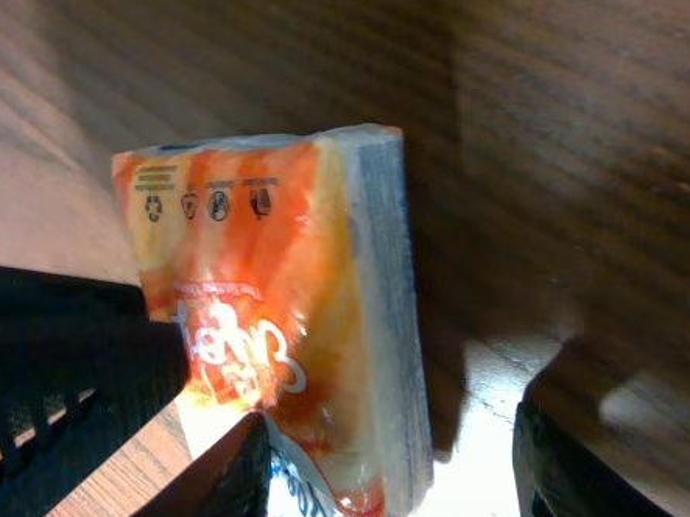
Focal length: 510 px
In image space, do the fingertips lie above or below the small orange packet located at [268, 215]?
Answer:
Below.
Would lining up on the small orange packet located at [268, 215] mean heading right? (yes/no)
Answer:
No.
